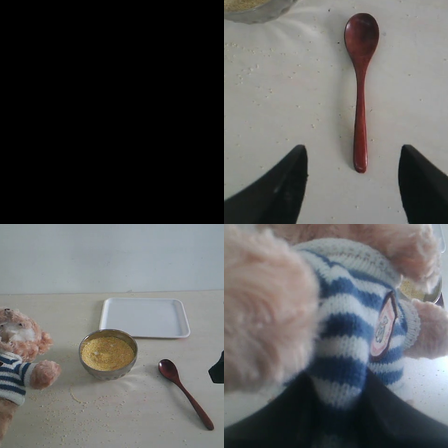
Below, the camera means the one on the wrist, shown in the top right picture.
Would a 30 centimeters advance of the TCP along its approach vector fall short of the small dark reddish-brown wooden spoon at (360, 89)?
[1] Yes
[2] No
=> [2] No
pointing line of jaws within 3 centimeters of the small dark reddish-brown wooden spoon at (360, 89)
[1] Yes
[2] No
=> [1] Yes
